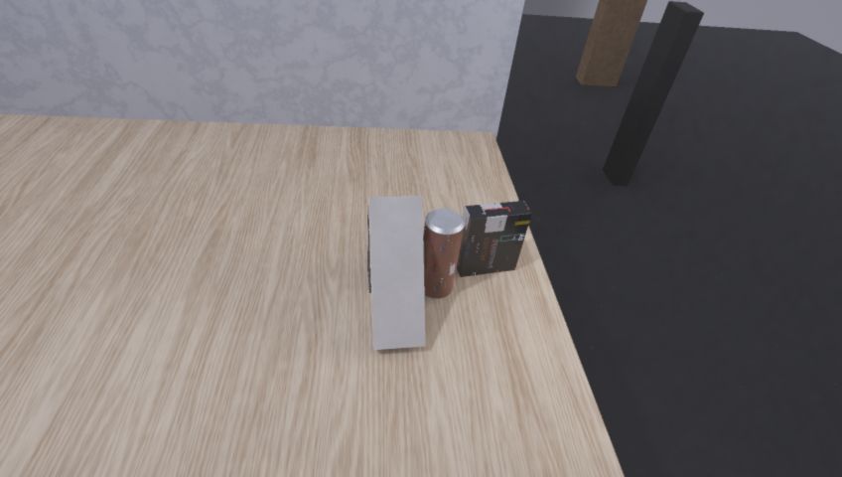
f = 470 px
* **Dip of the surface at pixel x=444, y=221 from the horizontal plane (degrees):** 0 deg
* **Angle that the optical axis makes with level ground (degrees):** 41 deg
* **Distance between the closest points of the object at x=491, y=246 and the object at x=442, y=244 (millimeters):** 20 mm
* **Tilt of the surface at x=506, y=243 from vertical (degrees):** 0 deg
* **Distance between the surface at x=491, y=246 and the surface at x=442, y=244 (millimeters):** 115 mm
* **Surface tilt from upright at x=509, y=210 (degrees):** 88 deg
